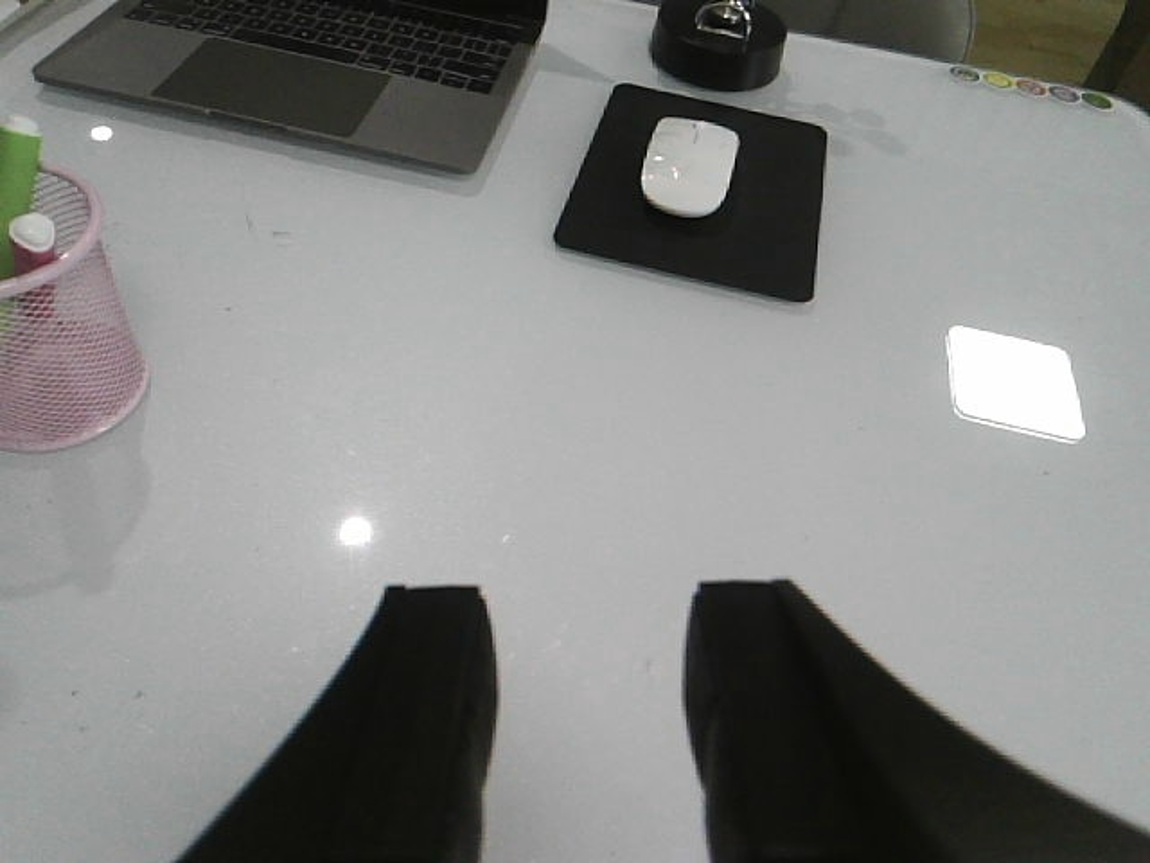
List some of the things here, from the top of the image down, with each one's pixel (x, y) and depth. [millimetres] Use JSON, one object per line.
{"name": "black round base", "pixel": [712, 62], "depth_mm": 677}
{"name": "gray laptop", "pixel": [428, 81], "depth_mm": 636}
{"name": "white computer mouse", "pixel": [689, 164], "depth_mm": 582}
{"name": "red marker", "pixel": [31, 234], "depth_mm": 366}
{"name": "black mouse pad", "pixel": [762, 240], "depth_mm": 571}
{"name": "pink mesh pen holder", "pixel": [72, 367], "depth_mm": 391}
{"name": "white square sticky note", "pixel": [1014, 383], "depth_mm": 512}

